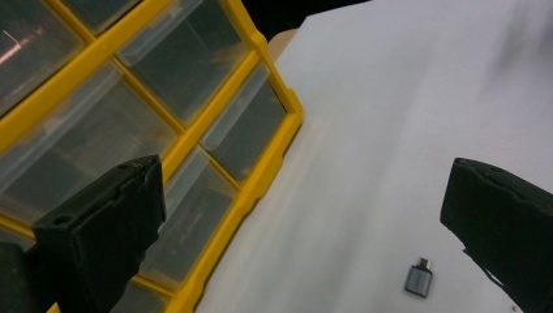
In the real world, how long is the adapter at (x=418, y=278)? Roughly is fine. Approximately 3 cm.
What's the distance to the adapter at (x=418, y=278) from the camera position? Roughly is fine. Approximately 20 cm.
